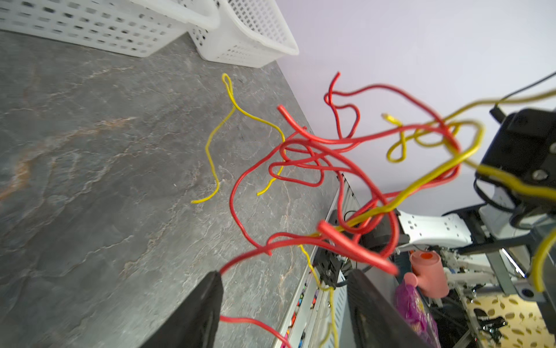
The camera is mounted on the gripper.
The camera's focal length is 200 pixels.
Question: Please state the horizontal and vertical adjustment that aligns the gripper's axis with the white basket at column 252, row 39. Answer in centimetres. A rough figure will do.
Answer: You'd move 4 cm left and 12 cm up.

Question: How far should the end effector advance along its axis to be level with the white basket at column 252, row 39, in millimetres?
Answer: The white basket at column 252, row 39: 288 mm.

